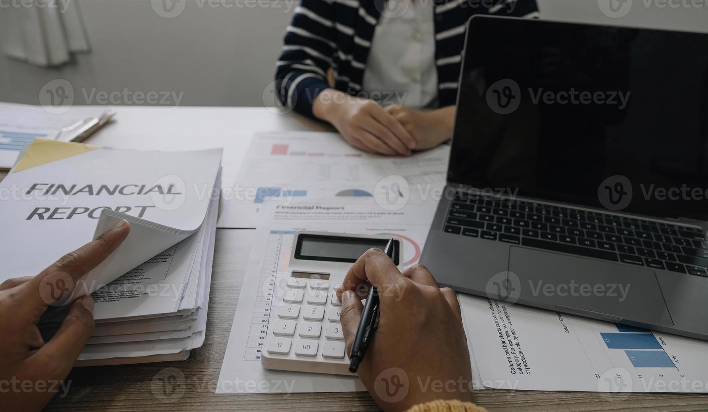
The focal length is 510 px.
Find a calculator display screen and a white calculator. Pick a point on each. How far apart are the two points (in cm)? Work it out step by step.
Calculator display screen: pixel (338, 248), depth ≈ 58.4 cm
White calculator: pixel (314, 302), depth ≈ 50.7 cm
Gap across the image ≈ 5.3 cm
Depth gap = 58.4 - 50.7 = 7.7 cm
Total distance = sqrt(gap across the image^2 + depth gap^2) = sqrt(5.3^2 + 7.7^2) = 9.3 cm
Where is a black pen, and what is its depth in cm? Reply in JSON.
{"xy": [367, 321], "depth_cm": 45.1}
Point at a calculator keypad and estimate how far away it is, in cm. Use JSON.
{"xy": [308, 322], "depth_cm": 49.1}
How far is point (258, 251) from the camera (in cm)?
60.5
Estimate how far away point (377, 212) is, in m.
0.692
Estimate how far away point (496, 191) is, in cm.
68.4
